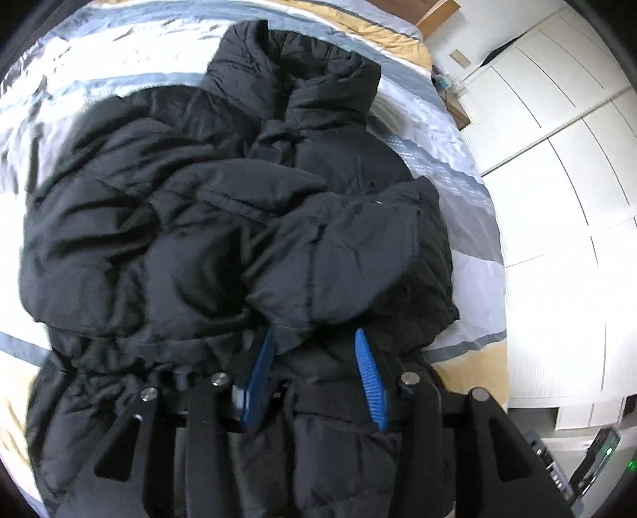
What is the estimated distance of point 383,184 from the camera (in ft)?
0.983

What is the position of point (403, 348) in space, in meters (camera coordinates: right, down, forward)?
(0.088, 0.079, 0.226)

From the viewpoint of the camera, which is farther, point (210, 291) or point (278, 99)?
point (278, 99)

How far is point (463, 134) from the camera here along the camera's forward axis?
1.234 metres

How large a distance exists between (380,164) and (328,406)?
0.956 feet

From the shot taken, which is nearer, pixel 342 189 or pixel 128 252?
pixel 128 252

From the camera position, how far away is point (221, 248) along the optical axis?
0.148 m

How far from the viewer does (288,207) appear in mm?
173

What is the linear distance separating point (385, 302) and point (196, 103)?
0.992ft

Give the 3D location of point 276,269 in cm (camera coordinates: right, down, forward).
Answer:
(-2.5, 0.0, 15.5)

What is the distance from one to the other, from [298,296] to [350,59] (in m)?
0.397

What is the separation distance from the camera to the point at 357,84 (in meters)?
0.301

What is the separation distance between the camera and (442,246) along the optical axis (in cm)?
27.9

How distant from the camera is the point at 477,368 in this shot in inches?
15.21

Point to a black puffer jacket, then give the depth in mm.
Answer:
(238, 238), 156 mm

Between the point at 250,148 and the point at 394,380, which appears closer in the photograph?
the point at 394,380

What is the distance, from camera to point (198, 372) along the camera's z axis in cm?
16.3

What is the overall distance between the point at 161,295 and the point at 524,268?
136.1 cm
